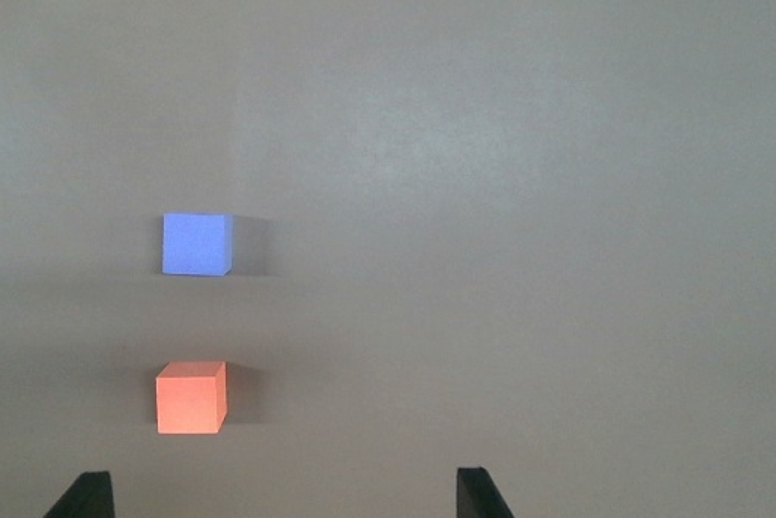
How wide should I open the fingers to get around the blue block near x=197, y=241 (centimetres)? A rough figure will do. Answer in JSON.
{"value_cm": 7}
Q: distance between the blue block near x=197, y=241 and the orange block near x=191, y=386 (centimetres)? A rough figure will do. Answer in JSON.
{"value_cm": 15}
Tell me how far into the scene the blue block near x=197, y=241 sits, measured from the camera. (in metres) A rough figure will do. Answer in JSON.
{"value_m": 0.58}
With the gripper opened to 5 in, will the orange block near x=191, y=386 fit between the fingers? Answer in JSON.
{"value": true}
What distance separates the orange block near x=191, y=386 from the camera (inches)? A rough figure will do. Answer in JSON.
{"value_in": 24}
